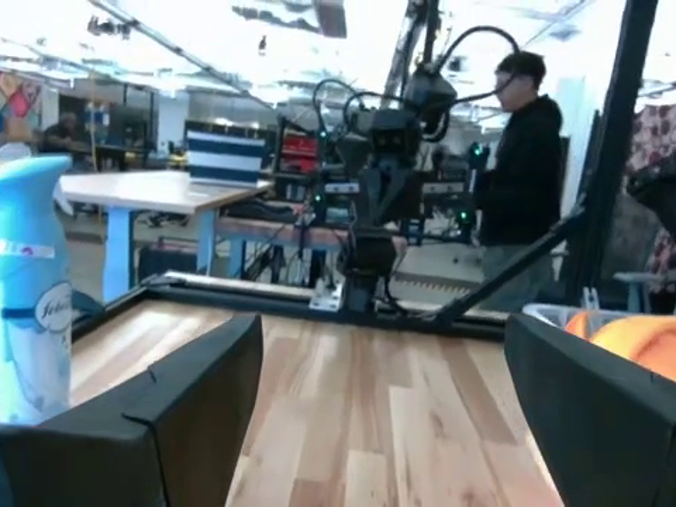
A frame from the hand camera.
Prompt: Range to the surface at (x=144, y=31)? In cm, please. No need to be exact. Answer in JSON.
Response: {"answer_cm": 419}

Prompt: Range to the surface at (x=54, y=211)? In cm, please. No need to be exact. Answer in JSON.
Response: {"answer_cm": 37}

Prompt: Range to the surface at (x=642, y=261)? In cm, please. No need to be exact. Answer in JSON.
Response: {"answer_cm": 269}

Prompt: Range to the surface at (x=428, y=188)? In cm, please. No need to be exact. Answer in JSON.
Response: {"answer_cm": 54}

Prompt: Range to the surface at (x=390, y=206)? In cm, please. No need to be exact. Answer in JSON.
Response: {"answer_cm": 52}

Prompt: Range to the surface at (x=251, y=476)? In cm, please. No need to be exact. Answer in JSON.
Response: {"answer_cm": 38}

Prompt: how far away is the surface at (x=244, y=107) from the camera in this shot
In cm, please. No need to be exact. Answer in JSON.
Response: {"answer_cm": 448}

